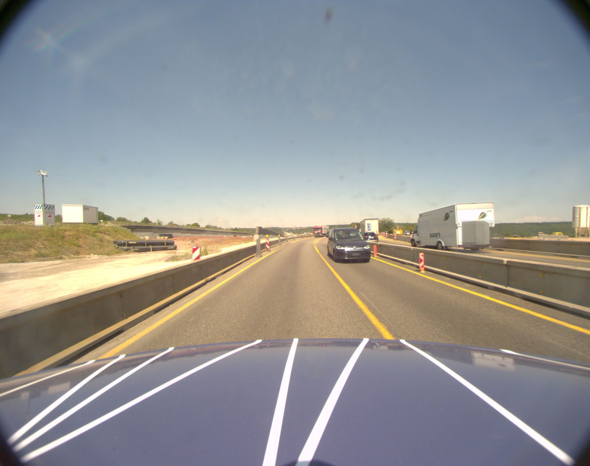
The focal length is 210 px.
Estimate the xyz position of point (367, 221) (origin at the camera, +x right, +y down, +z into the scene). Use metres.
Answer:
(13.54, -2.56, 39.53)

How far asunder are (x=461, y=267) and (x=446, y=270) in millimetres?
673

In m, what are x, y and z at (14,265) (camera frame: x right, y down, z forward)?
(-18.09, 1.96, 13.31)

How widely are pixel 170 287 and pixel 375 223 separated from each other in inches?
1533

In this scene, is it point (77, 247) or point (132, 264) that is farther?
point (77, 247)

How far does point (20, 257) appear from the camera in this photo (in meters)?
15.2

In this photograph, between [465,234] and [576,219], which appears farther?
[576,219]

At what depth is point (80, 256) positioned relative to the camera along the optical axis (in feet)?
66.3

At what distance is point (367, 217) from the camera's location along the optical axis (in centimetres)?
3952

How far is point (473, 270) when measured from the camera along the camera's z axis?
5.62 metres

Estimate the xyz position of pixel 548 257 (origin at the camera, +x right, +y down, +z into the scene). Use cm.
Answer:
(1344, 115, 1102)

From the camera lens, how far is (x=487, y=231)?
11.7 metres

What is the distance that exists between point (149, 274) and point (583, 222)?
275 feet

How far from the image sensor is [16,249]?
1554 centimetres

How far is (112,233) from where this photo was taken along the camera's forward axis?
102ft

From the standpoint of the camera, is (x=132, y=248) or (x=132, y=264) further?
(x=132, y=248)

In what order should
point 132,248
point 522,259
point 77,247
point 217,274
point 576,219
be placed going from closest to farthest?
point 217,274 < point 522,259 < point 77,247 < point 132,248 < point 576,219

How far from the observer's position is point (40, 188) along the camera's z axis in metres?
24.1

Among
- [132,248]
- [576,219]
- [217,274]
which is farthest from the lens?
[576,219]

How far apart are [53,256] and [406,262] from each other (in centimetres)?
2608

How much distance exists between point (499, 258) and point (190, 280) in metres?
14.7

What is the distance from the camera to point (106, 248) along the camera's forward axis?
24.2 m

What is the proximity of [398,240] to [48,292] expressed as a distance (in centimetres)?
3554
